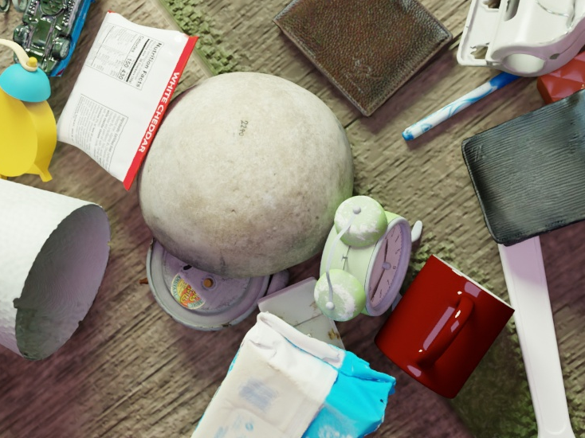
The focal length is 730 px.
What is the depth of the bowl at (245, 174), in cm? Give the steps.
Edge pixels: (138, 175), (353, 174)
Actual size ≈ 16.7 cm
Size in pixels = sqrt((353 - 138)^2 + (175 - 174)^2) = 215 px
Depth = focal length * actual size / size in pixels = 730 * 16.7 / 215 = 56.7 cm
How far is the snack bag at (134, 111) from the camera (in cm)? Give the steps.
Edge pixels: (177, 30), (112, 176)
Actual size ≈ 13.5 cm
Size in pixels = sqrt((177 - 112)^2 + (176 - 30)^2) = 160 px
Depth = focal length * actual size / size in pixels = 730 * 13.5 / 160 = 61.6 cm
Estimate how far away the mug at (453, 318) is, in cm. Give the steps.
Edge pixels: (476, 281), (410, 376)
Actual size ≈ 8.6 cm
Size in pixels = sqrt((476 - 410)^2 + (376 - 281)^2) = 116 px
Depth = focal length * actual size / size in pixels = 730 * 8.6 / 116 = 54.1 cm
